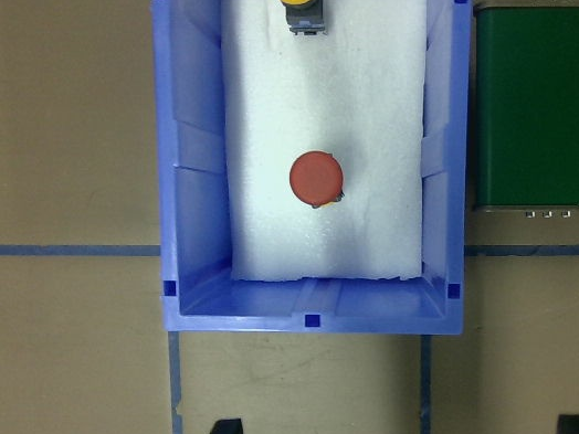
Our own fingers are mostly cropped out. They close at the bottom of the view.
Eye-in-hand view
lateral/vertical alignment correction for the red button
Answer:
4.3 cm to the left / 8.6 cm up
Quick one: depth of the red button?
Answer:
~35.8 cm
